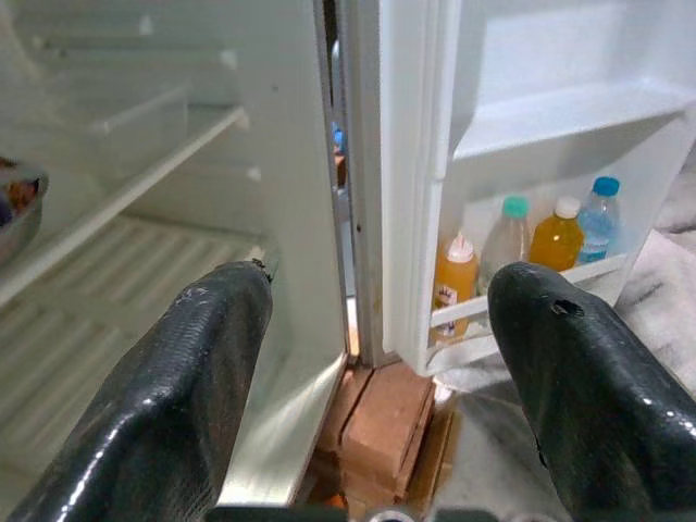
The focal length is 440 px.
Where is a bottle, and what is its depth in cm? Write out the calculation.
Location: (559, 238)
Opposite edges: (538, 225), (583, 240)
Size in the image = sqrt((583 - 538)^2 + (240 - 225)^2) = 47 px
True size ≈ 6.5 cm
Distance = focal length * true size / size in the image = 440 * 6.5 / 47 = 60.9 cm
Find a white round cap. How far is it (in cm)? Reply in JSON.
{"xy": [567, 206], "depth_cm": 57.1}
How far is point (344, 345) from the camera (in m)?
0.690
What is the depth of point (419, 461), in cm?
75.5
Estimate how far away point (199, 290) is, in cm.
7.8
